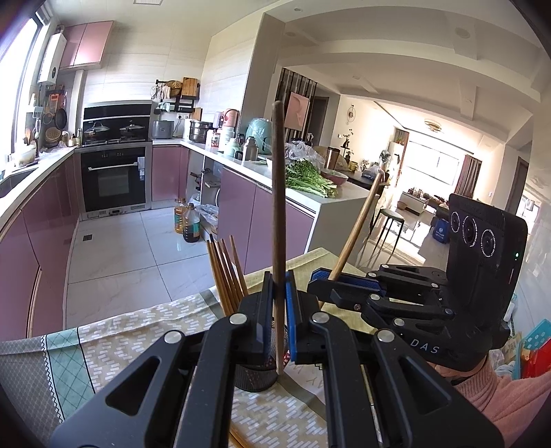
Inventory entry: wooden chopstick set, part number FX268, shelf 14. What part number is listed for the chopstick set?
FX268

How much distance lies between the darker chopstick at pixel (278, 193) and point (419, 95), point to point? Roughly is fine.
4.3 m

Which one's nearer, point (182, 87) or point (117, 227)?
point (117, 227)

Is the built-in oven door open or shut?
The oven door is shut.

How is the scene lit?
Brightly, with daylight from windows

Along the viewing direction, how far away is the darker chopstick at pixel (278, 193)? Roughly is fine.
0.1 m

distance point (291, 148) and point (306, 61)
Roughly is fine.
2.4 m

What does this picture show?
A black gripper reaches over a cloth-covered table with a dark cup of wooden sticks, in an open kitchen with purple cabinets.

